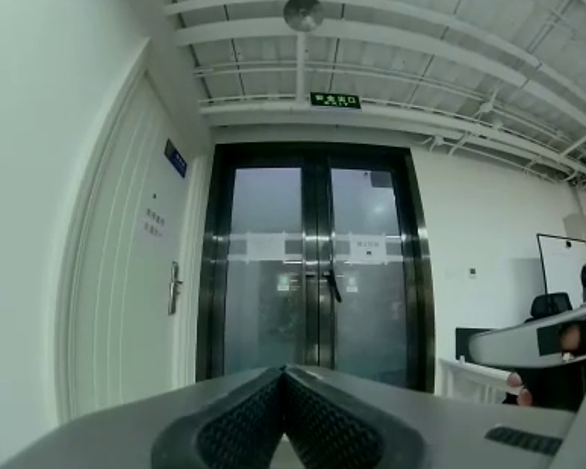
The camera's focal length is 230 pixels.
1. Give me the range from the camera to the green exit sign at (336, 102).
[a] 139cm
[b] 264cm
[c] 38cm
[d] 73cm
[a] 139cm
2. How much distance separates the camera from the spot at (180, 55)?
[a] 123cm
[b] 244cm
[a] 123cm
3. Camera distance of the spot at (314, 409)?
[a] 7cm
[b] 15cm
[a] 7cm
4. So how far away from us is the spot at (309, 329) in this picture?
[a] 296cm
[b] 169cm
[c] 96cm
[b] 169cm
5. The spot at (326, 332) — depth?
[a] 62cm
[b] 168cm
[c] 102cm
[b] 168cm
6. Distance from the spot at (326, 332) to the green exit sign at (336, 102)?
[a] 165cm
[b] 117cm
[a] 165cm
